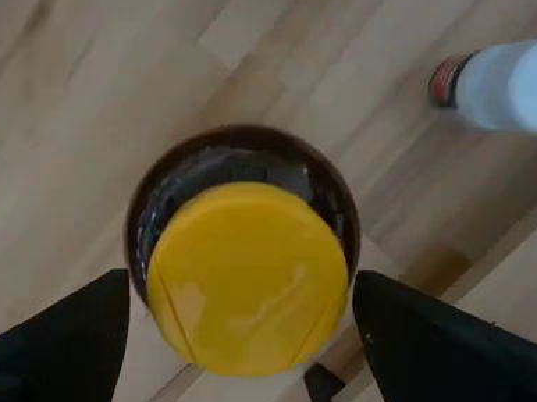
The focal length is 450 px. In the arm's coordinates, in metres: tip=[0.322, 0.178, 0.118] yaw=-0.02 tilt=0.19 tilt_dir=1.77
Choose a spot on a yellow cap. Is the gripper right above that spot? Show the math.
Yellow cap: at (246, 276)
Going straight down, the gripper lands at: (251, 295)
Error right in the image ≈ -0.001 m
Error up in the image ≈ 0.008 m
Image right, in the arm's axes = (cos(yaw), sin(yaw)) = (cos(-0.02), sin(-0.02)) = (1.000, -0.020)
Image up, in the arm's axes = (-sin(yaw), cos(yaw)) = (0.020, 1.000)
Move = error right * image right + error up * image up = -0.001 * (1.000, -0.020) + 0.008 * (0.020, 1.000) = (-0.001, 0.008) m
Target = tip + move = (0.322, 0.178) + (-0.001, 0.008) = (0.321, 0.186) m
Length of the move = sqrt((-0.001)^2 + 0.008^2) = 0.008 m
Lined up (within 0.02 m)? 0.008 < 0.02, so yes
